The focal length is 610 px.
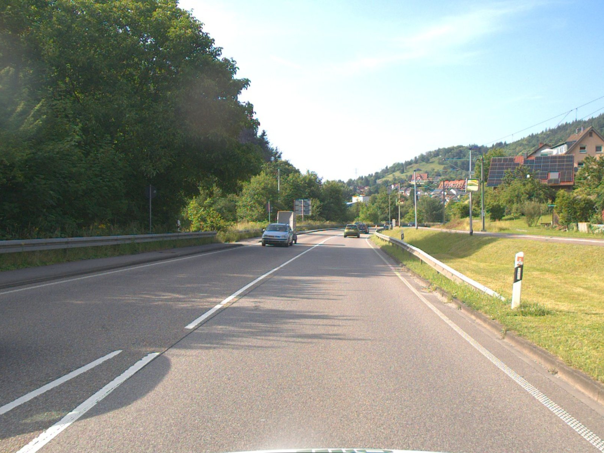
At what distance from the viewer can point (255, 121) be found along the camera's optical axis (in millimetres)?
34879

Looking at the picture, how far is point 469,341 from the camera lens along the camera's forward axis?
8.29 metres

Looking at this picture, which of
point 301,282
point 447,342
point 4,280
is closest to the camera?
point 4,280

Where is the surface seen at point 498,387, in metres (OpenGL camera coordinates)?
(1.94, -1.51, -5.99)

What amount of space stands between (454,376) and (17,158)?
14.0 metres

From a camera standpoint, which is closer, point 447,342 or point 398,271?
point 447,342

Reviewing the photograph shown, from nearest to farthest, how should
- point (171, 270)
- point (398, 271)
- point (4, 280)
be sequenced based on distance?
point (4, 280)
point (171, 270)
point (398, 271)

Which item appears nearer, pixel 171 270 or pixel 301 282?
pixel 301 282

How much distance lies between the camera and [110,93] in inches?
1065

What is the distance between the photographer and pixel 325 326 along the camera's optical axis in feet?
31.0

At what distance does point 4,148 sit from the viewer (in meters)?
17.0

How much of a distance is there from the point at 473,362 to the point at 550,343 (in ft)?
3.76

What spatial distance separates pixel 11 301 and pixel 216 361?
2637 mm

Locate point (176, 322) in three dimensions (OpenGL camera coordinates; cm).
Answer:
(-193, -141, -946)

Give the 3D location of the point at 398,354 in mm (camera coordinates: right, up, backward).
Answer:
(1172, -1492, -7429)

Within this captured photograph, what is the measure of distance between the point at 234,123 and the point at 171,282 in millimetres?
17761

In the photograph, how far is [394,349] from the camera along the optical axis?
7.75 meters

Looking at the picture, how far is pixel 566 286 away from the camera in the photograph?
1568cm

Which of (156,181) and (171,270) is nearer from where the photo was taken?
(171,270)

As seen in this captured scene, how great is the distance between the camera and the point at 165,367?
21.5 ft

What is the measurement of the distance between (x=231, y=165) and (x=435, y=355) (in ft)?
79.5

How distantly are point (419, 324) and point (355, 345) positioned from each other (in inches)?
86.3

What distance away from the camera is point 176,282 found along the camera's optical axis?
51.0 feet
